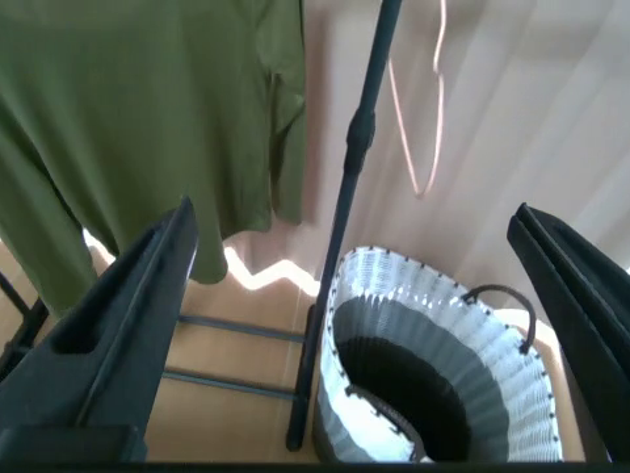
larger camera distance the surface at (542, 388) or the surface at (406, 360):
the surface at (406, 360)
more distant of the surface at (235, 323) / the surface at (624, 195):
the surface at (235, 323)
depth reading for the surface at (369, 419):
26.0 inches
foreground pick, the surface at (130, 25) vs the surface at (187, 338):
the surface at (130, 25)
